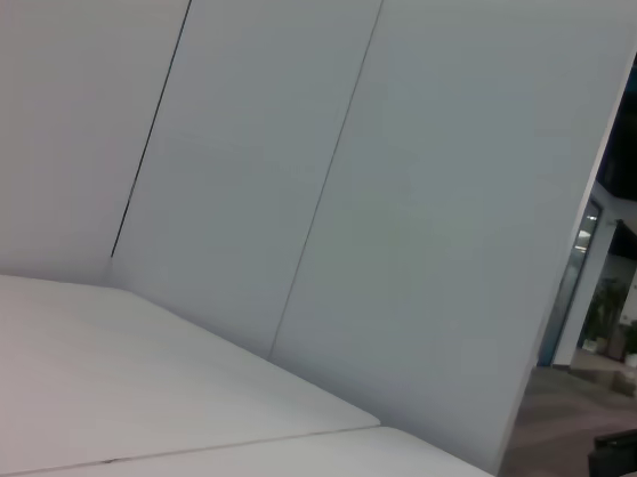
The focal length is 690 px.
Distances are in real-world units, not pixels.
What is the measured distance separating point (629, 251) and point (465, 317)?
5632 mm

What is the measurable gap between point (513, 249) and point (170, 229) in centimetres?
61.8

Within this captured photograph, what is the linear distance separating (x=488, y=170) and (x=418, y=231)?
13.1cm

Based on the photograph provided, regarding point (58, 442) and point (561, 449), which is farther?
point (561, 449)

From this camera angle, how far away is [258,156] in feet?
3.925

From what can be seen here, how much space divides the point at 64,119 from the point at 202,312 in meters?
0.392

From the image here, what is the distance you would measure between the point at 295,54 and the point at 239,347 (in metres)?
0.505

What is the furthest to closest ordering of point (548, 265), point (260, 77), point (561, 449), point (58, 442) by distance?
point (561, 449) → point (260, 77) → point (548, 265) → point (58, 442)

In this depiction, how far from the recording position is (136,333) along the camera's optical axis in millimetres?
988

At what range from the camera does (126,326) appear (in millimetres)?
1008

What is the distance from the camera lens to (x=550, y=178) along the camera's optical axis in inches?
37.31

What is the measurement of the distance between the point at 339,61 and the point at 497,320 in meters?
0.493

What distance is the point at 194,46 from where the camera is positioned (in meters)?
1.302

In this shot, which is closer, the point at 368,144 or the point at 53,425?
the point at 53,425

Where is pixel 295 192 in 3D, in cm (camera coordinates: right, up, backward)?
(-3.9, 7.7, -114.8)

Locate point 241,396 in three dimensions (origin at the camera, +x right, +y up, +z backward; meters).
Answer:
(-0.093, -0.191, -0.839)

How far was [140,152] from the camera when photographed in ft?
4.202

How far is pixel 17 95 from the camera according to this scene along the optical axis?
1048 millimetres

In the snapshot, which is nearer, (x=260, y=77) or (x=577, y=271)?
(x=260, y=77)

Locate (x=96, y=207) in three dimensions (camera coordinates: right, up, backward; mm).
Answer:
(-393, 56, -1229)

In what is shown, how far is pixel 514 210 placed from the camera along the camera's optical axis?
964mm

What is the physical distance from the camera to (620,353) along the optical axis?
606.0 centimetres

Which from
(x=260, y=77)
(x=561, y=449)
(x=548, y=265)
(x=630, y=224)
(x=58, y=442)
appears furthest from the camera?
(x=630, y=224)
